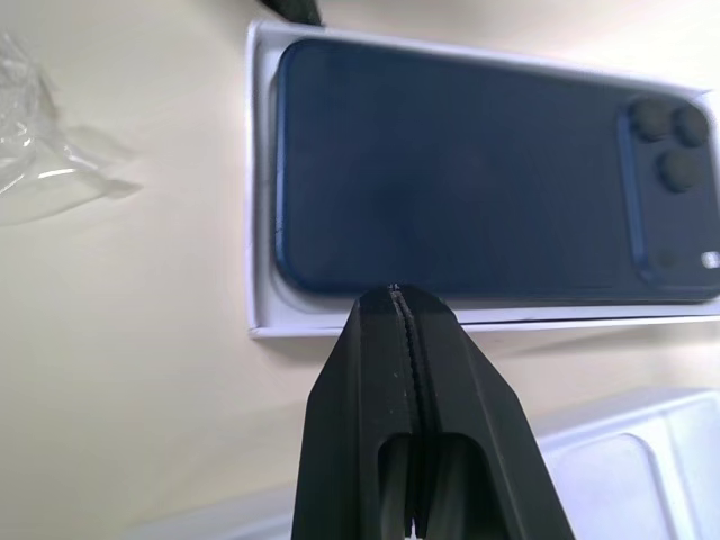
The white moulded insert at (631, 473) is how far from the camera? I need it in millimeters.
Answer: 140 millimeters, roughly.
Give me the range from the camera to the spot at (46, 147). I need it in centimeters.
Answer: Roughly 12.9 centimeters.
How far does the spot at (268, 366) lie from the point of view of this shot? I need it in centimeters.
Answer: That's 12.8 centimeters.
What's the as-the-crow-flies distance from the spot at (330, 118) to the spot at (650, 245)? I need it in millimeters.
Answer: That's roughly 113 millimeters.
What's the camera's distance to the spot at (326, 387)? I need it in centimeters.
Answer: 6.7 centimeters or so.
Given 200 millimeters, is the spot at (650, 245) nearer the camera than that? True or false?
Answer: True.
